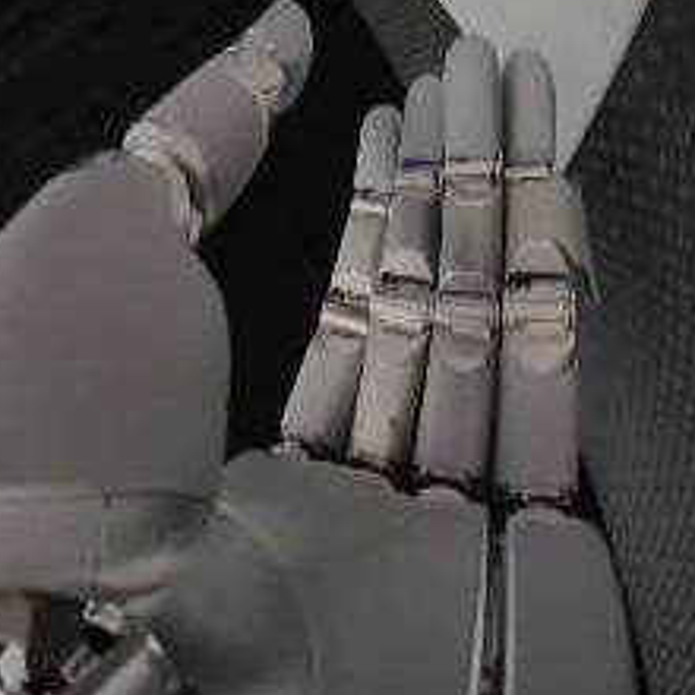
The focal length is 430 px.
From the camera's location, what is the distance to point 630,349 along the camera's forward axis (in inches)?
8.52

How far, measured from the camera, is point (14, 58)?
1.077 metres

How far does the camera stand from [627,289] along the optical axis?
20.0 cm

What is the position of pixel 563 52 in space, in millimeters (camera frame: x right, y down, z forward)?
(102, -97, 162)

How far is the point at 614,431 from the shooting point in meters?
0.266

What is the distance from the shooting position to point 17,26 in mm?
1102

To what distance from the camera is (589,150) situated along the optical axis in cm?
18.5

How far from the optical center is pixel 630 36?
0.124 metres

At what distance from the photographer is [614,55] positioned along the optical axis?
135mm

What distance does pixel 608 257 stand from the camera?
0.205 m

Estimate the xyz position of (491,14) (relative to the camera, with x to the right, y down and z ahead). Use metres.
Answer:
(0.085, -0.137, 0.198)
